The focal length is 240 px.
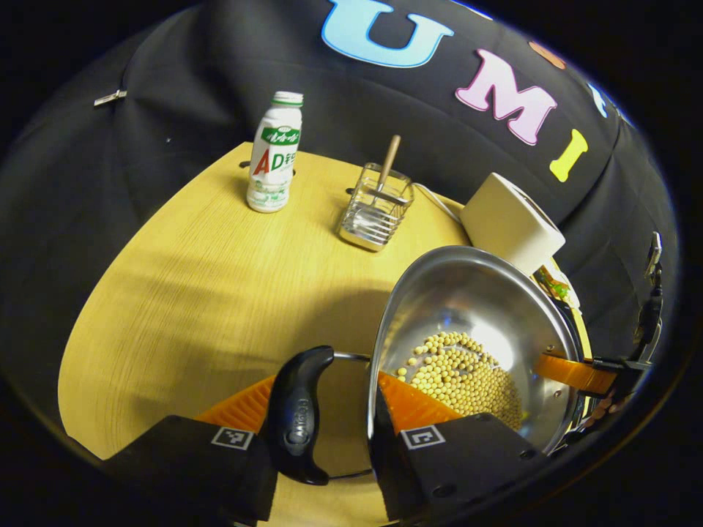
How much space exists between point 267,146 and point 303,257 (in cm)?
16.6

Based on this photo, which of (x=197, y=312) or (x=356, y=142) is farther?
(x=356, y=142)

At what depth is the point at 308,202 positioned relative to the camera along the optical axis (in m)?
0.38

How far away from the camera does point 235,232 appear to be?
274mm

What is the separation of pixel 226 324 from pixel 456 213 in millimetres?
592

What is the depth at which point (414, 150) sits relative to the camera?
22.27 inches

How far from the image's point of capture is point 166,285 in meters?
0.19

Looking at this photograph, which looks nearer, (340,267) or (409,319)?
(409,319)

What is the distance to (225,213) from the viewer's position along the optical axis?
0.951 feet

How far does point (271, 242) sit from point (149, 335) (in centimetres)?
19.4

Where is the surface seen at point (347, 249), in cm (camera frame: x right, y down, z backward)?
(-0.5, -2.3, -32.9)

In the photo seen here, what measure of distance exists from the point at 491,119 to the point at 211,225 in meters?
0.77

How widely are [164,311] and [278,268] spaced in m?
0.14

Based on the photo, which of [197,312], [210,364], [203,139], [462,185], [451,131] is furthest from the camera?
[462,185]

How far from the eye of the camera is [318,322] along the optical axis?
23.4 centimetres

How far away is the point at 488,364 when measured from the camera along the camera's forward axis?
0.690 ft

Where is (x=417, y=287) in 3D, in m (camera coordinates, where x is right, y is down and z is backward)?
(0.052, 0.021, -0.179)

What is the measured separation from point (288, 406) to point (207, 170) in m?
0.45

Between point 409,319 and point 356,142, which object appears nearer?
point 409,319

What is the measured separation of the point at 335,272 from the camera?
290mm

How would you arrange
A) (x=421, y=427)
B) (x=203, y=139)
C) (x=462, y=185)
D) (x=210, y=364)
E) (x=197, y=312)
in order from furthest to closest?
1. (x=462, y=185)
2. (x=203, y=139)
3. (x=197, y=312)
4. (x=210, y=364)
5. (x=421, y=427)

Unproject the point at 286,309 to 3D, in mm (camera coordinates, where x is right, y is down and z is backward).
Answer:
(-66, 54, -230)

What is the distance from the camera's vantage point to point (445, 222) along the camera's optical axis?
1.674 ft
